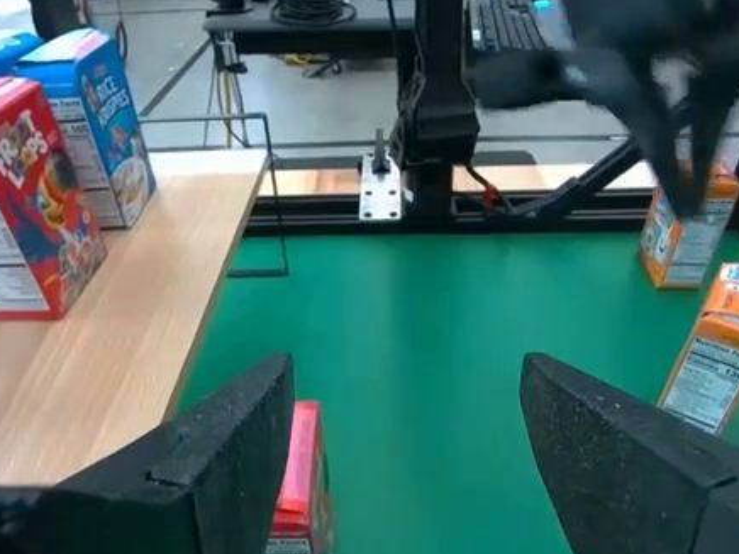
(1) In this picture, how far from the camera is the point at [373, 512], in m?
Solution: 0.377 metres
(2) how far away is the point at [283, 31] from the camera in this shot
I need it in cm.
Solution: 94.8 centimetres
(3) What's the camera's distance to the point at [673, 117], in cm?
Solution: 26.3 centimetres
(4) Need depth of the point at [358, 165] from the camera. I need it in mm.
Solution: 776 millimetres
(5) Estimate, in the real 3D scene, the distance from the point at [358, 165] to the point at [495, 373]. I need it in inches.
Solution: 15.9 inches
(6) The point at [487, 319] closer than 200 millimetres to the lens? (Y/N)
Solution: N
